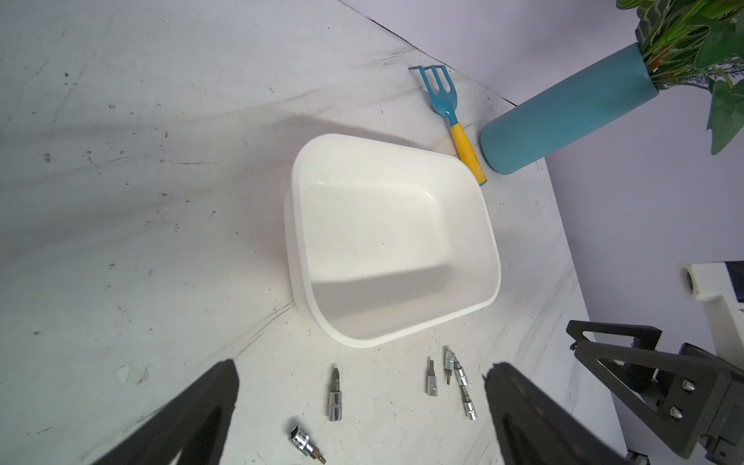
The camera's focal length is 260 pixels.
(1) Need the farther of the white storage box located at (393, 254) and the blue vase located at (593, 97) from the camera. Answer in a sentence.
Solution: For the white storage box located at (393, 254) versus the blue vase located at (593, 97), the deeper object is the blue vase.
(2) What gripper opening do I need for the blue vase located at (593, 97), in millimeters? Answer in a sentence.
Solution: Measured across, the blue vase located at (593, 97) comes to 83 mm.
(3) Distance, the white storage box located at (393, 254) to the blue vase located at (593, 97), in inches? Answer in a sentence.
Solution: The white storage box located at (393, 254) and the blue vase located at (593, 97) are 13.5 in apart.
